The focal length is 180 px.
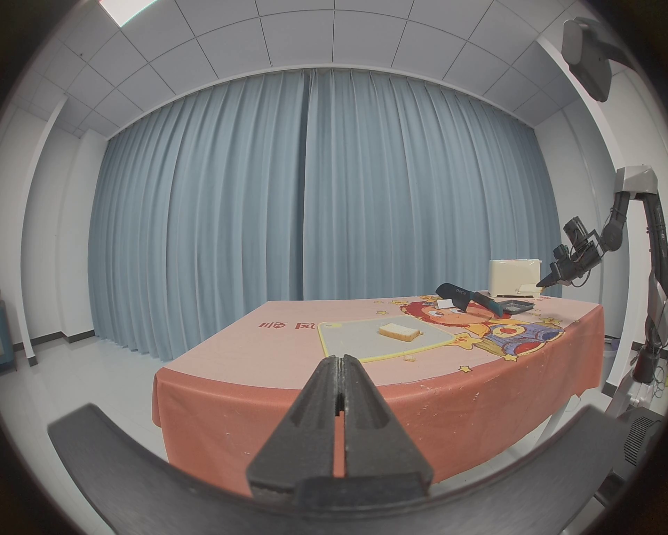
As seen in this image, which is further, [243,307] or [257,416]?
[243,307]

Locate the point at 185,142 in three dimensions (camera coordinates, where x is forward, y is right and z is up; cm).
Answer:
(120.1, -141.0, 119.0)

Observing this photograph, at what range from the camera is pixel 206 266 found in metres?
1.24

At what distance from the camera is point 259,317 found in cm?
50.6

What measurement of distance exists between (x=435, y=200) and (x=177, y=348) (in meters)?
2.56

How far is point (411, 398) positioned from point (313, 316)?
1.252 ft

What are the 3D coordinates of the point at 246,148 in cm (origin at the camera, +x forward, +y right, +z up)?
(121.0, -69.9, 95.6)

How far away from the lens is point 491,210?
1.29 meters

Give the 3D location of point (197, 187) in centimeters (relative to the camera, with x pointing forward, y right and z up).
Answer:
(121.8, -112.9, 66.1)

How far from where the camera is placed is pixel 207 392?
16.8 cm

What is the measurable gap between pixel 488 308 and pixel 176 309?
6.457 ft

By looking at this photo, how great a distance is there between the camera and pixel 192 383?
176mm

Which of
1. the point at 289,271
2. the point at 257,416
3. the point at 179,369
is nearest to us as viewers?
the point at 257,416

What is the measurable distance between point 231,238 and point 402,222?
1287 mm

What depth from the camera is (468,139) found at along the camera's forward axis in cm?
127.5

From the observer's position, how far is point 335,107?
123.5 cm

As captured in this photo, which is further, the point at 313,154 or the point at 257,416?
the point at 313,154

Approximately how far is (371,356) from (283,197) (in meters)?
1.23

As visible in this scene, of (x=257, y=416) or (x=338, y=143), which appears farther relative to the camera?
(x=338, y=143)

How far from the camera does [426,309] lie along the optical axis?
546 mm

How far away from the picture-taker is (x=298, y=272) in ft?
4.11

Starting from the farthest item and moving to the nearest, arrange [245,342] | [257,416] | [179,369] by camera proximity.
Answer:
1. [245,342]
2. [179,369]
3. [257,416]

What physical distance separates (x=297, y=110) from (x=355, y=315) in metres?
1.67
